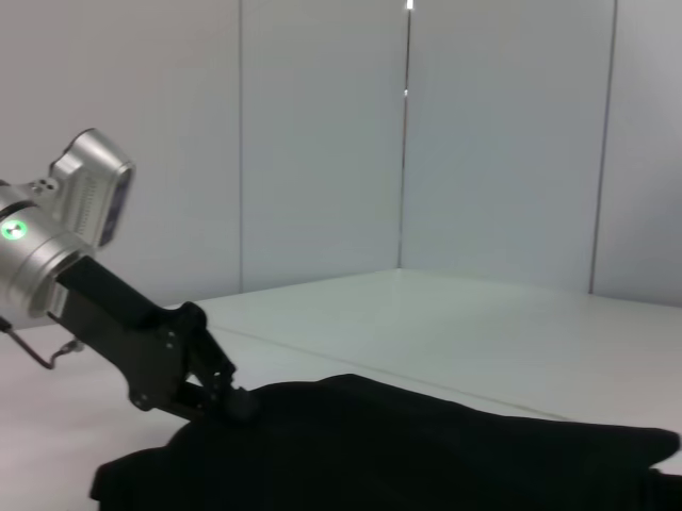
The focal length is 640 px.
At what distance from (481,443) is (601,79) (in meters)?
0.790

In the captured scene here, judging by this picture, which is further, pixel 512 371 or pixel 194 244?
pixel 194 244

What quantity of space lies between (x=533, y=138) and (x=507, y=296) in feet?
0.942

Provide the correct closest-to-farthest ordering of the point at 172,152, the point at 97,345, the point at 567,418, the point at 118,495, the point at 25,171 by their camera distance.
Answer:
the point at 118,495
the point at 97,345
the point at 567,418
the point at 25,171
the point at 172,152

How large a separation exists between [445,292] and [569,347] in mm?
367

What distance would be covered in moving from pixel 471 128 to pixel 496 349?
1.960 ft

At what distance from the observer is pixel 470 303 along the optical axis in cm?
100.3

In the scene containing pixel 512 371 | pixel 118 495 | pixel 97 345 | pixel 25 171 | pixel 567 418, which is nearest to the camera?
pixel 118 495

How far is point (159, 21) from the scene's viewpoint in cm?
93.6

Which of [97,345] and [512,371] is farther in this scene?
[512,371]

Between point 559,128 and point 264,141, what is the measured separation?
0.500 metres

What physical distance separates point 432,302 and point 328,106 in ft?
1.380

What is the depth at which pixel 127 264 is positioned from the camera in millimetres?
945

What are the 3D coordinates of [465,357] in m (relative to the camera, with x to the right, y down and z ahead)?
(0.129, 0.110, 0.705)

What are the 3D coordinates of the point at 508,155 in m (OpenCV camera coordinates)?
(0.292, -0.183, 1.171)

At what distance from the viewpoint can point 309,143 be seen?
3.798 feet

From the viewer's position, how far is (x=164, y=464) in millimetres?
407

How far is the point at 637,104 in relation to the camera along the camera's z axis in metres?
1.013

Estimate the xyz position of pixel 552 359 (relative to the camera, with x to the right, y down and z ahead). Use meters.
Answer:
(0.223, 0.111, 0.705)

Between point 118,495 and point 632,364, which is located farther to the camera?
point 632,364

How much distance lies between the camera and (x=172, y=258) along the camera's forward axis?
994 mm

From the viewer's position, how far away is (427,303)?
39.37 inches

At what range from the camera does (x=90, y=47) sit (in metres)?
0.874
